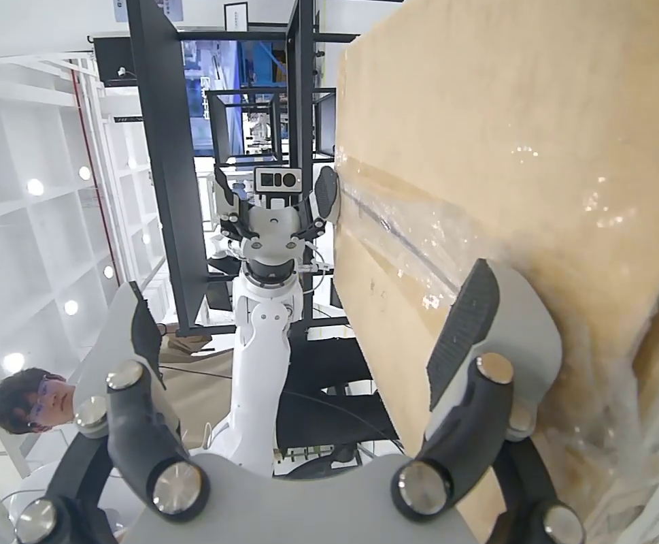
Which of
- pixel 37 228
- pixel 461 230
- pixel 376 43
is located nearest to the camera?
pixel 461 230

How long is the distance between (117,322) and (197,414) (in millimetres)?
820

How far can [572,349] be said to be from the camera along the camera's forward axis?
78mm

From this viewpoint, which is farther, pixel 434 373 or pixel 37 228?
pixel 37 228

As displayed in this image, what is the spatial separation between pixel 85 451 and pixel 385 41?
206 mm

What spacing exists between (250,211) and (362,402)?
2.431 feet

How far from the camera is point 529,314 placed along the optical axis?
8.0 cm

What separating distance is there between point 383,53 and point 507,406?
0.179 meters

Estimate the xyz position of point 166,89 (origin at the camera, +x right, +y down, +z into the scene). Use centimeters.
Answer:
(-39.1, -42.9, 74.2)

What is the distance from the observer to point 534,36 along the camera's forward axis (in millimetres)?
76

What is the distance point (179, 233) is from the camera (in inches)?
31.22

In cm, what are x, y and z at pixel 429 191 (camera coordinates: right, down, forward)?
(4.2, -3.2, 13.9)

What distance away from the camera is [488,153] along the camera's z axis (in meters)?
0.099

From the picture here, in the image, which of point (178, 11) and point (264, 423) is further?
point (178, 11)

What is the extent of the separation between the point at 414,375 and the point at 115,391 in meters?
0.140

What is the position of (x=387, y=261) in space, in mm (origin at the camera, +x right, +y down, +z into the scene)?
(34, -4, 201)

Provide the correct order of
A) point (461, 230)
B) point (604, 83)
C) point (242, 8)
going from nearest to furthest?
1. point (604, 83)
2. point (461, 230)
3. point (242, 8)

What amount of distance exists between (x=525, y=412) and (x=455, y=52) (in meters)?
0.112

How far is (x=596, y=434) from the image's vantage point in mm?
76

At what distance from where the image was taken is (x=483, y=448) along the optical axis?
6.6 centimetres

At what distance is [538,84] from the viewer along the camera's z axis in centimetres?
7.8

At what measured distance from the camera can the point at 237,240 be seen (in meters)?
0.361

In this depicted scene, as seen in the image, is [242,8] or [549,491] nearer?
[549,491]
